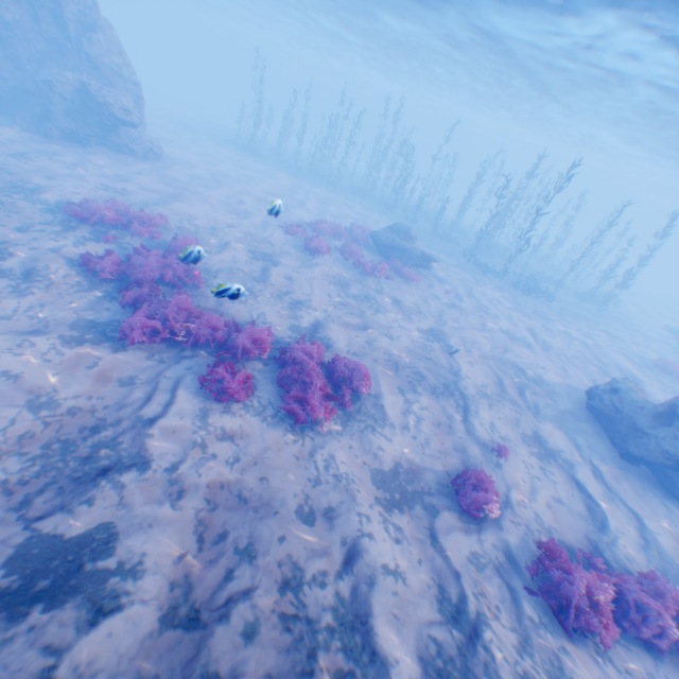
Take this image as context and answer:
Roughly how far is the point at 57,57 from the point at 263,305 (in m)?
20.6

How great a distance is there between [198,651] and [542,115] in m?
49.5

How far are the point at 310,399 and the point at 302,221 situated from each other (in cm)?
1528

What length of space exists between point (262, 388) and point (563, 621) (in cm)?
684

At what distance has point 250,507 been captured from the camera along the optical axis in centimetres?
546

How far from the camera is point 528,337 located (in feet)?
54.1

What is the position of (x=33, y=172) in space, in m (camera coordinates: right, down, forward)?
(-12.44, -6.79, 13.80)

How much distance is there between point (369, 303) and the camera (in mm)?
13820

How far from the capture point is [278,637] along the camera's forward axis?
3826mm

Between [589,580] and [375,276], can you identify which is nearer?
[589,580]

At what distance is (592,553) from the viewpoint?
7191 millimetres

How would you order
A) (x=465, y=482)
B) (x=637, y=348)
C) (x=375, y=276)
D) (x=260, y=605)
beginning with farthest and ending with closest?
(x=637, y=348) → (x=375, y=276) → (x=465, y=482) → (x=260, y=605)

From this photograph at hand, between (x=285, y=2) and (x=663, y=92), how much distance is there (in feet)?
106

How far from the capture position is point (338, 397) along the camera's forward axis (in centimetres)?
855

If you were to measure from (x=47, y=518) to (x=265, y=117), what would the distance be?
43.0m

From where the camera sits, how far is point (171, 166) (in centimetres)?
2098

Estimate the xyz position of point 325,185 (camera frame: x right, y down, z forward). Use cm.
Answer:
(-138, -1485, 3266)

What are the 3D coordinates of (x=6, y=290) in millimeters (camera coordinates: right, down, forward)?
(-7818, -1160, 7980)

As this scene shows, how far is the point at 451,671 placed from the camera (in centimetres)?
411

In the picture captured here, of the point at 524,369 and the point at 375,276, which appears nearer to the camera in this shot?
the point at 524,369

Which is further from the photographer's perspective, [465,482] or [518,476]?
[518,476]

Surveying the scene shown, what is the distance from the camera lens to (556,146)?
180 feet

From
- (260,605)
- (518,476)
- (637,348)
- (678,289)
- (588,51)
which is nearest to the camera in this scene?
(260,605)
